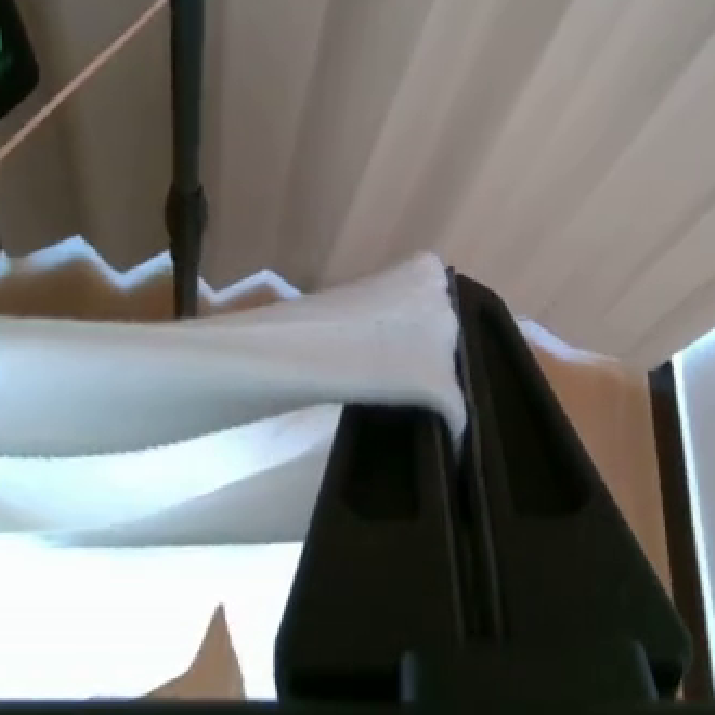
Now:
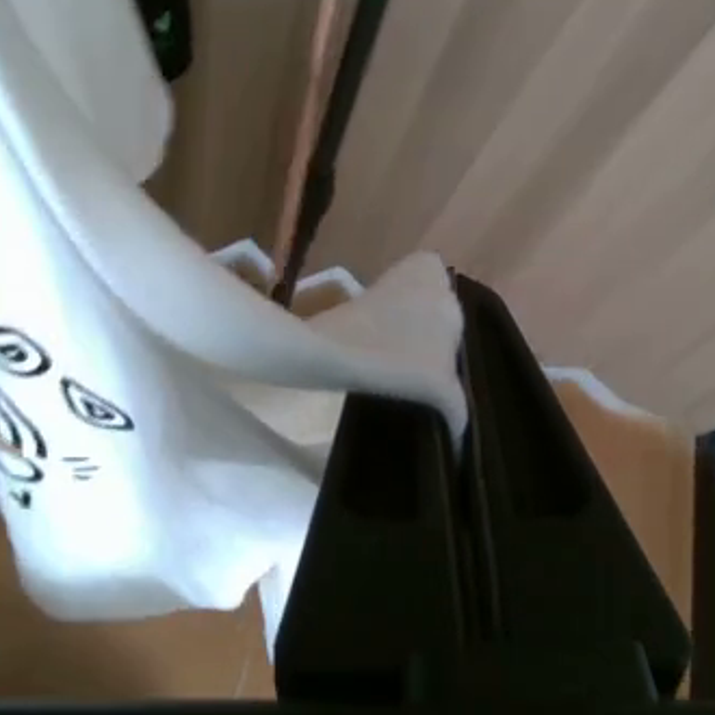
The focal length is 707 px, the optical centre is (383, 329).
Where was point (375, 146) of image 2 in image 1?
[275, 137]
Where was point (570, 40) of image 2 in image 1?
[447, 1]
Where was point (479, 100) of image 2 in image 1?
[369, 76]
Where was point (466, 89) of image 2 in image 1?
[354, 67]
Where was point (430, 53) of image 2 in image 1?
[308, 35]
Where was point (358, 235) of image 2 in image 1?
[278, 228]
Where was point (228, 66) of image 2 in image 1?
[105, 78]
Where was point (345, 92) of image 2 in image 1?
[185, 107]
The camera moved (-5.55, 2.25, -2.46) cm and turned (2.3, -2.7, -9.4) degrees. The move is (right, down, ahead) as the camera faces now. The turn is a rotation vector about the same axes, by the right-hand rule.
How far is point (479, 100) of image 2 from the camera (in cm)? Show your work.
Same point in image 1: (369, 76)
Lens distortion: small
Corrected for the turn = (369, 76) rotated by (-2.3, 2.7, 9.4) degrees = (441, 111)
Parallax in x = 441 - 479 = -38 px
Pixels from centre = 441 - 383 = 58 px
Depth = (focal length * move right - pixels from centre * move ahead) / parallax = (707 * (-5.55) - 58 * (-2.46)) / (-38) = (-3923.85 - (-142.68)) / (-38) = -3781.17 / (-38) = 99.5 cm
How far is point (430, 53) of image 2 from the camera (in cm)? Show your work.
Same point in image 1: (308, 35)
Lens distortion: small
Corrected for the turn = (308, 35) rotated by (-2.3, 2.7, 9.4) degrees = (388, 63)
Parallax in x = 388 - 430 = -42 px
Pixels from centre = 388 - 383 = 5 px
Depth = (focal length * move right - pixels from centre * move ahead) / parallax = (707 * (-5.55) - 5 * (-2.46)) / (-42) = (-3923.85 - (-12.3)) / (-42) = -3911.55 / (-42) = 93.1 cm
